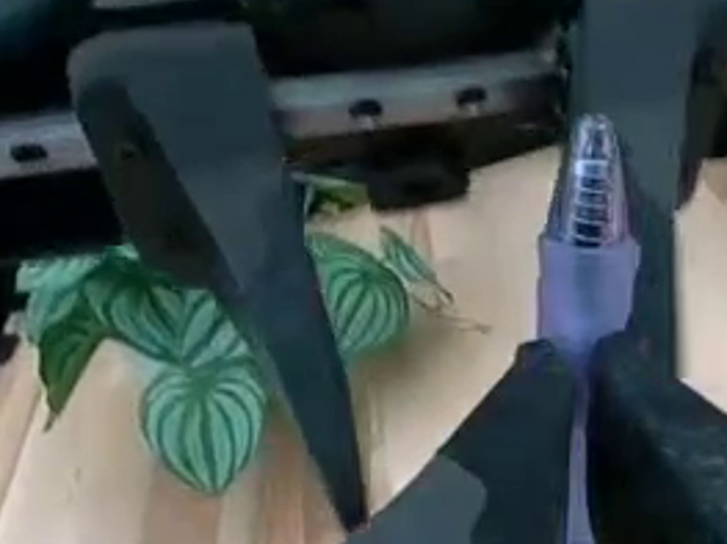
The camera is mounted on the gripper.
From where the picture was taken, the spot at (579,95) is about 146mm away.
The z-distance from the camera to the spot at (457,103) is 167mm.
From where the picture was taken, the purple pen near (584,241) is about 101mm away.
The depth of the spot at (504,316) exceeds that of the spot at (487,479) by 440mm.
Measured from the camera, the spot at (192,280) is 175mm away.
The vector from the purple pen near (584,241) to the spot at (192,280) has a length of 94mm.
